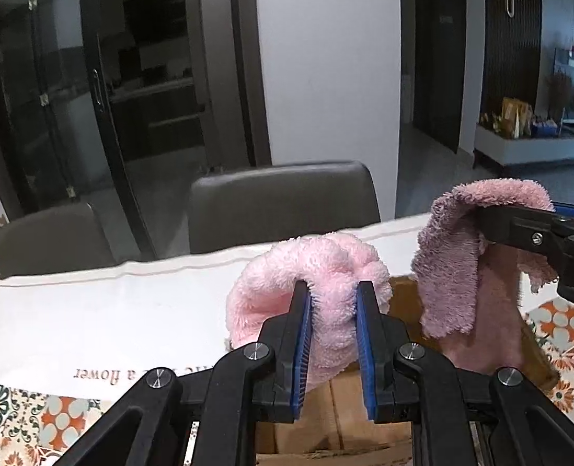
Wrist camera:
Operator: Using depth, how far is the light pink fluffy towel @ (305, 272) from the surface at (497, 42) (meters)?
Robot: 2.639 meters.
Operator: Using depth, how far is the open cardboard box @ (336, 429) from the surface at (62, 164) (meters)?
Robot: 1.653 meters.
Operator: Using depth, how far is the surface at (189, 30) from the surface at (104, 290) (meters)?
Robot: 1.233 meters.
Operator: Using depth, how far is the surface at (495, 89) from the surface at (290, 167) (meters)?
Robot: 2.299 meters.
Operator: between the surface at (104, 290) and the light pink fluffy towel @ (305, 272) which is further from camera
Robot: The surface at (104, 290).
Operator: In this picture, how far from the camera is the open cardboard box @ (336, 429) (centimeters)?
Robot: 28.7 centimeters.
